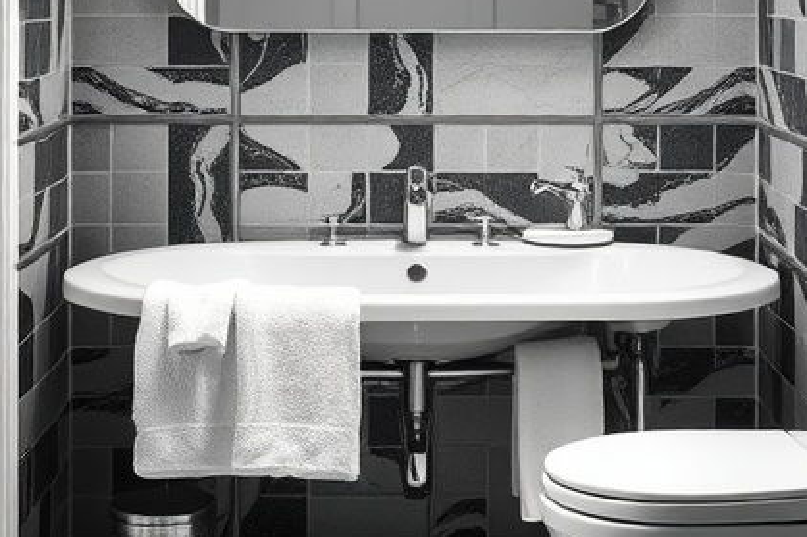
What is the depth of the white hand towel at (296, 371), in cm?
328.1
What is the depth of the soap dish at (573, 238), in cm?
385.2
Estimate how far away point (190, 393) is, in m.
3.271
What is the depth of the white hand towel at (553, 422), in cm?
355.7
